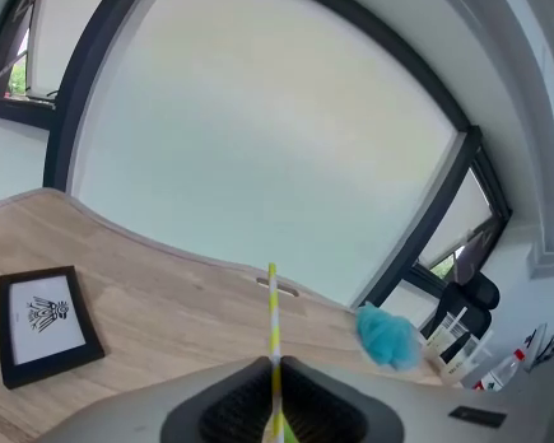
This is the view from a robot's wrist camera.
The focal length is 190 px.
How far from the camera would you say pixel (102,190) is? The depth is 61.8cm.
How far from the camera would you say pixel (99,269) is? The depth is 22.5cm.
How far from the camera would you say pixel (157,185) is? The depth is 66.2cm.
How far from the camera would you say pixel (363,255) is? The depth is 91.3cm.
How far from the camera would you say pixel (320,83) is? The depth is 65.6cm.
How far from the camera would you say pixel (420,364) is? The depth is 37.8cm.
